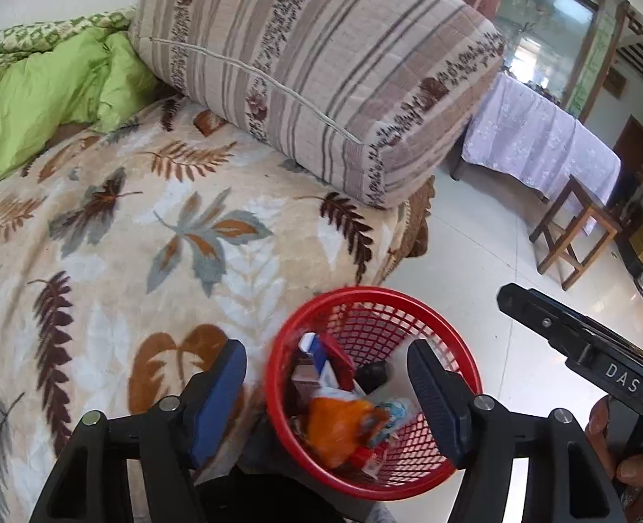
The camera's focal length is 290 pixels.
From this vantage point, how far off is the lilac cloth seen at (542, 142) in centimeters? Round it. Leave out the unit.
120
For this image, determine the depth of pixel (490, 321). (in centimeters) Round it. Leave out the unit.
91
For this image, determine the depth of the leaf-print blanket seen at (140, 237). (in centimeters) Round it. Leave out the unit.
29
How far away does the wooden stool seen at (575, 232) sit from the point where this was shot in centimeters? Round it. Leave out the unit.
102
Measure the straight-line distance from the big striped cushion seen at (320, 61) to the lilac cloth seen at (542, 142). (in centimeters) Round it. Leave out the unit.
159
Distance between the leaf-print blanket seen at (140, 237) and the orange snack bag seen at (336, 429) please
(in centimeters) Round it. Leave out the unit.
29
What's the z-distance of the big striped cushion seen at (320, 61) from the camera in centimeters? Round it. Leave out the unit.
32
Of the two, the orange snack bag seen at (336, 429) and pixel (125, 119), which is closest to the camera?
orange snack bag seen at (336, 429)
